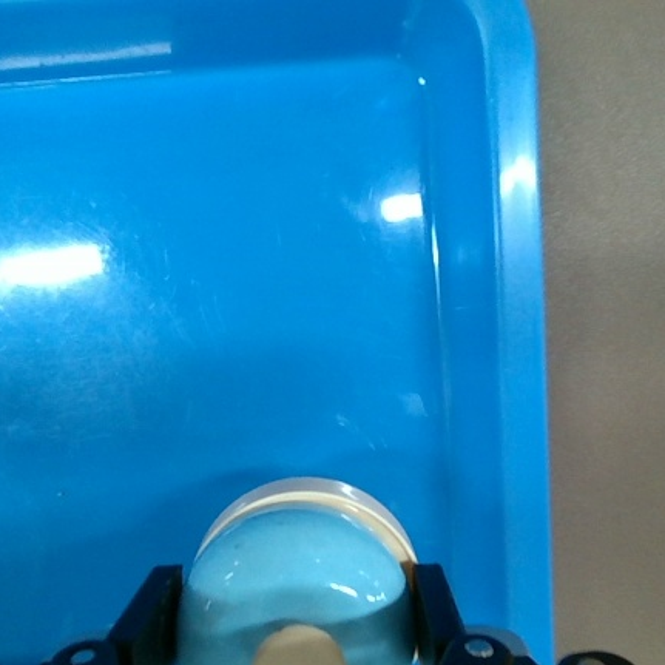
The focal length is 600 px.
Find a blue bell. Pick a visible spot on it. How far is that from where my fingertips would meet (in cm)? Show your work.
Where the fingertips would meet: at (295, 590), depth ≈ 16.4 cm
Blue bell: at (298, 617), depth ≈ 12.6 cm
Forward = object depth - fingertip depth = 12.6 - 16.4 = -3.8 cm
Right of the fingertips ≈ 0.3 cm
Down from the fingertips ≈ -0.8 cm
Distance = √(forward² + right² + down²) = √((-3.8)² + 0.3² + (-0.8)²) = 3.9 cm
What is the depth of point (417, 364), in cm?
19.6
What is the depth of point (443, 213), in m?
0.186
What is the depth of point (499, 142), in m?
0.162
